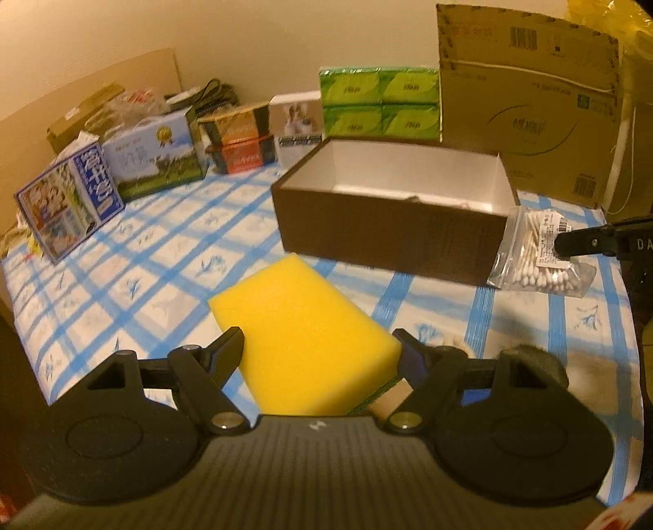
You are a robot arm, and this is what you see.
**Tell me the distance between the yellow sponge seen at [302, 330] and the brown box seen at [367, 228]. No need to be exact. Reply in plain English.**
0.28 m

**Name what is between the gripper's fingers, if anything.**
A yellow sponge

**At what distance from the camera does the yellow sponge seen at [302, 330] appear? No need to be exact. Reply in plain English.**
I'd estimate 0.14 m.

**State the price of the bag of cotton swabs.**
Can't tell from the photo

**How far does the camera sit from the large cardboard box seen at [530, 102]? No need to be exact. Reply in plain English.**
About 0.43 m from the camera.

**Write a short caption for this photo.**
Robot gripper above a cluttered table

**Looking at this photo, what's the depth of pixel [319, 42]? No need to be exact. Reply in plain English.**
The camera is 1.04 m from pixel [319, 42].

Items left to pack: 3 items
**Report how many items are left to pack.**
There are 3 items left to pack.

